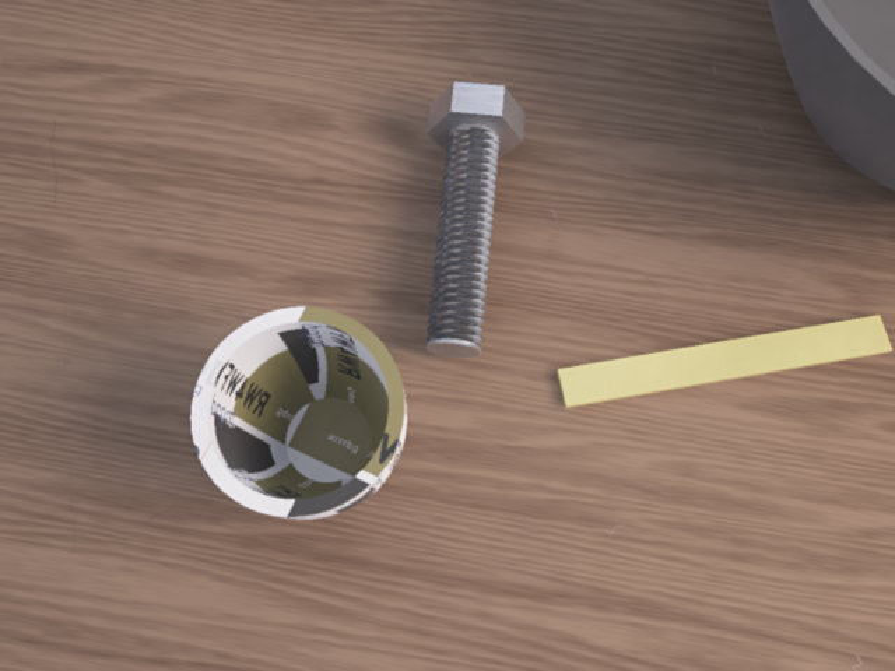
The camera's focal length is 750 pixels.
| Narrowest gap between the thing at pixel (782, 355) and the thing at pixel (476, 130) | 30 millimeters |
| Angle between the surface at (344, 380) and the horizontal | 71° |
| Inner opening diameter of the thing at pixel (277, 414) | 50 millimeters |
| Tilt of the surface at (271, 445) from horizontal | 68° |
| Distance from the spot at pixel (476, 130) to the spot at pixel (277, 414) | 122 millimeters |
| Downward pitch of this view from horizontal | 73° |
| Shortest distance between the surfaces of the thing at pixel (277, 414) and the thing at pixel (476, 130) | 19 millimeters |
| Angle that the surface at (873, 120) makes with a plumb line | 25° |
